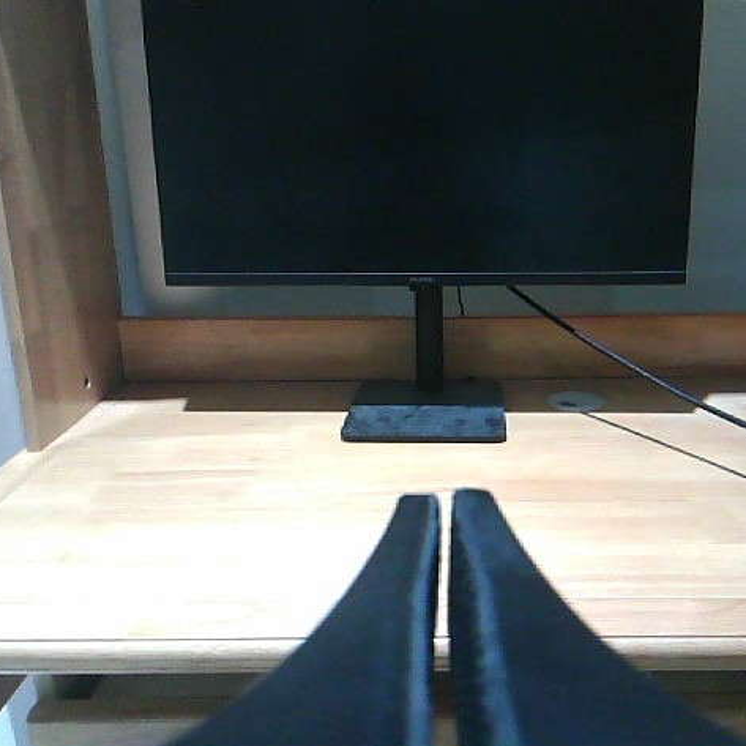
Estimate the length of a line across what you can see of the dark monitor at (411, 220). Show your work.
Physical size ≈ 54.6 cm
Endpoints: (160, 220), (688, 220)
Size in pixels = 688 - 160 = 528 px
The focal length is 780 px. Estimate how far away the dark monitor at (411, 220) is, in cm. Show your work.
Distance = focal length · physical size / size in pixels = 780 · 54.6 / 528 = 80.7 cm
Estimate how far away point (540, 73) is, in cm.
77.5
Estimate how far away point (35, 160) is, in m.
0.764
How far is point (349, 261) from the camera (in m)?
0.822
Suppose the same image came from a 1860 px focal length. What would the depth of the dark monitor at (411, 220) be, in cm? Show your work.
Distance = focal length · physical size / size in pixels = 1860 · 54.6 / 528 = 192.3 cm
